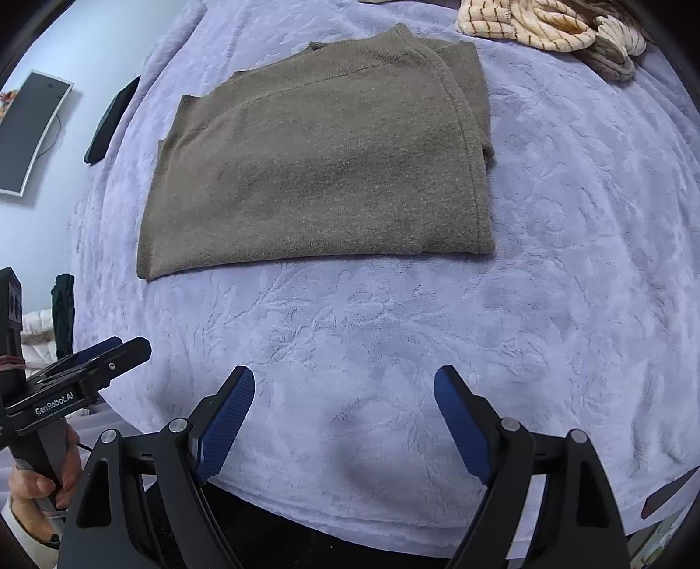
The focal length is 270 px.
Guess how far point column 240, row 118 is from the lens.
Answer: around 23.9 cm
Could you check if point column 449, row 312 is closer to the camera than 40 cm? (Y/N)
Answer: Y
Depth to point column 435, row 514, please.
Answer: around 15.4 cm
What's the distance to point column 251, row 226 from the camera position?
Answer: around 22.5 cm
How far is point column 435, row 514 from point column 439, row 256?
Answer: around 20.5 cm
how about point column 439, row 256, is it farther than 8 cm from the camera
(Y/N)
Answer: Y
